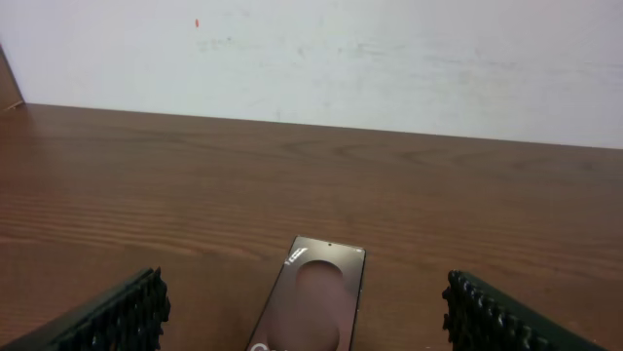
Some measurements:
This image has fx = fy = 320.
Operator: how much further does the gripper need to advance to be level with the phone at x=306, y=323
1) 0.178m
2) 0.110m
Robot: 2
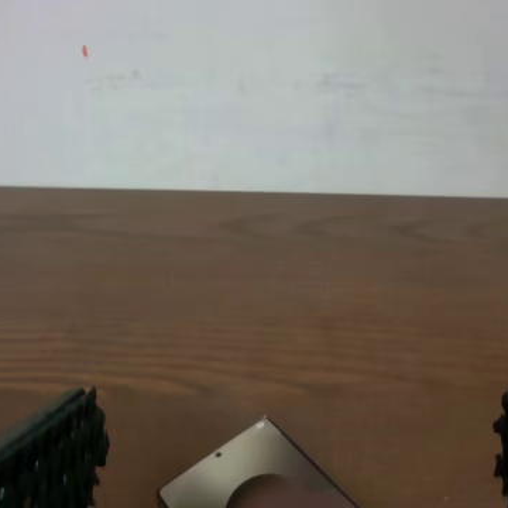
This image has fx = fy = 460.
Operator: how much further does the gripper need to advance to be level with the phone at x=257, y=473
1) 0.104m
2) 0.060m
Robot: 1
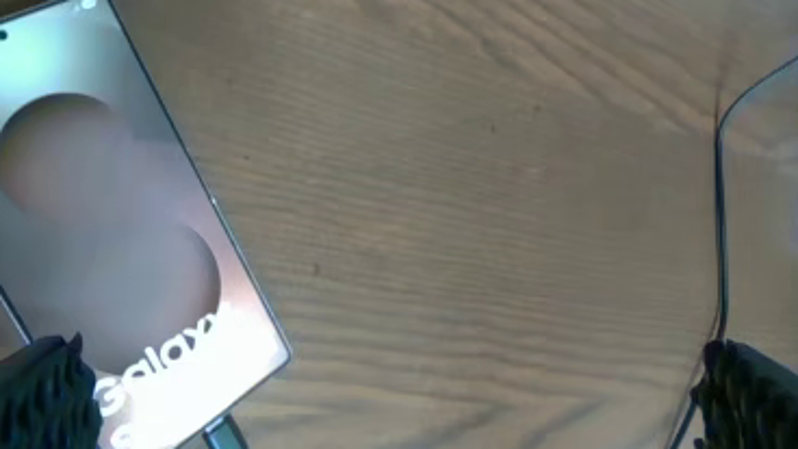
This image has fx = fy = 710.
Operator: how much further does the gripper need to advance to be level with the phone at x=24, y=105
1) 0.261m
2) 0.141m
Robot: 2
